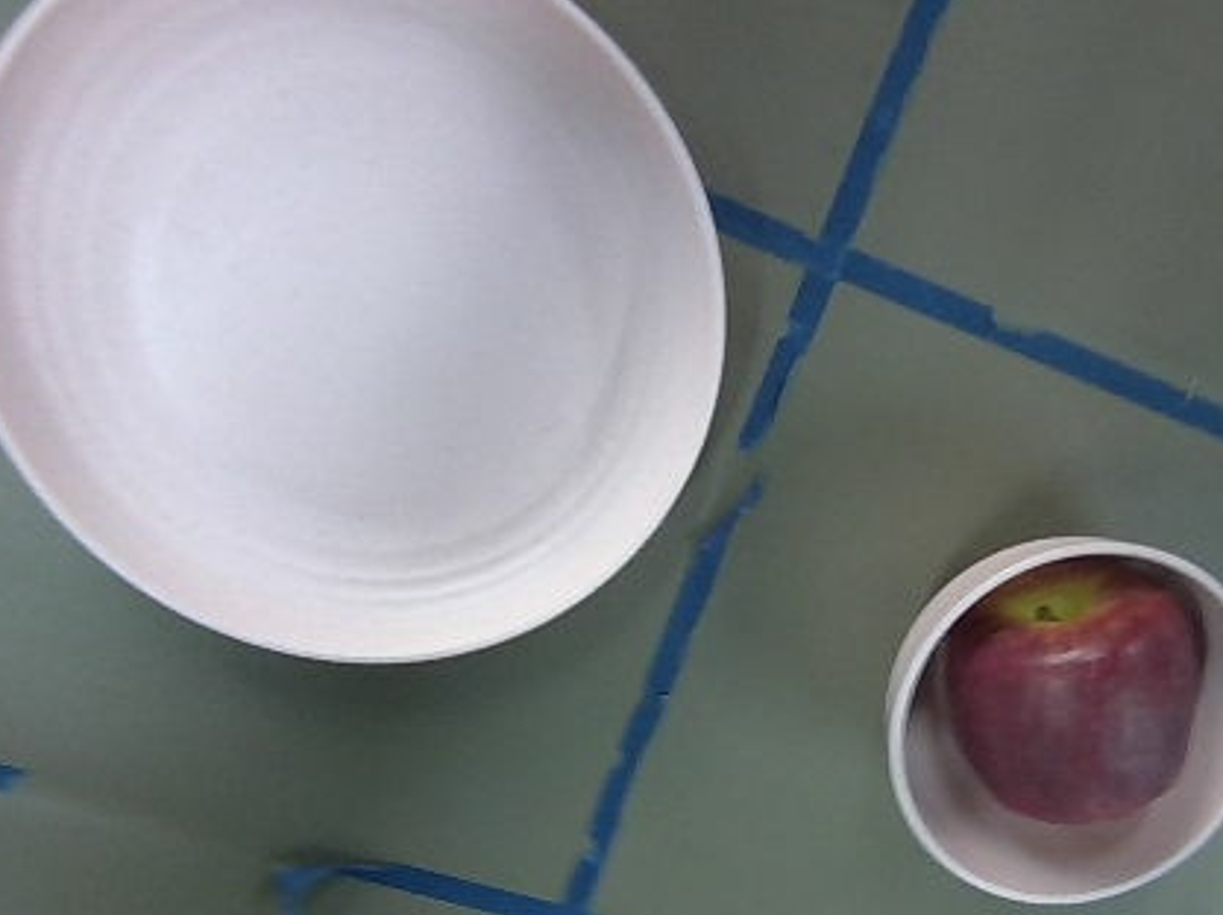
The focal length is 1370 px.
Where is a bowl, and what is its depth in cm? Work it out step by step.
Location: (1027, 860)
Opposite edges: (1077, 538), (1077, 901)
Size in the image = 901 - 538 = 363 px
True size ≈ 11.8 cm
Distance = focal length · true size / size in the image = 1370 · 11.8 / 363 = 44.5 cm
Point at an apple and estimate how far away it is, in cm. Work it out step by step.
Location: (1071, 678)
Opposite edges: (1073, 558), (1073, 822)
Size in the image = 822 - 558 = 264 px
True size ≈ 8.1 cm
Distance = focal length · true size / size in the image = 1370 · 8.1 / 264 = 42.0 cm
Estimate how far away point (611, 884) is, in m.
0.472
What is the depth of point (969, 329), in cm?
41.8
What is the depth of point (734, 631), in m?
0.444
